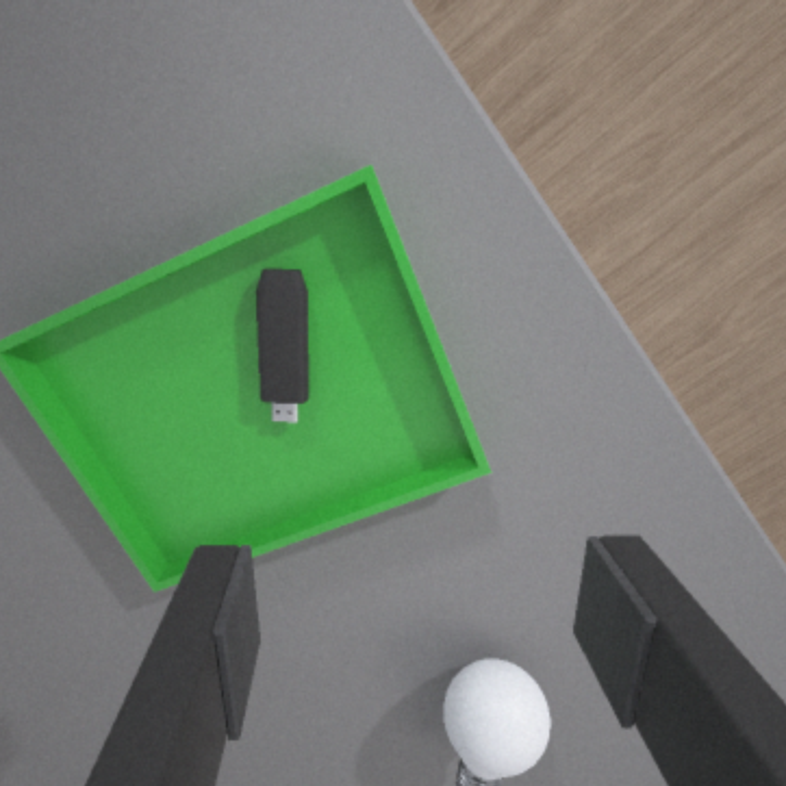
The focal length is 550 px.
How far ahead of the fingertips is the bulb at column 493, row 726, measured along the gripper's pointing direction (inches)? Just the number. 2.1
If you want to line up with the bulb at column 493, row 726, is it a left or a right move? right
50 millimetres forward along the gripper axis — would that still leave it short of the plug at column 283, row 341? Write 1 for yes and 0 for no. 1
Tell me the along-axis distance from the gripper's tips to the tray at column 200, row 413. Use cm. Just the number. 8.7
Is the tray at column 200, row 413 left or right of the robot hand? left
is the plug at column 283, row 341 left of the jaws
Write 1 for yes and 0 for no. 1
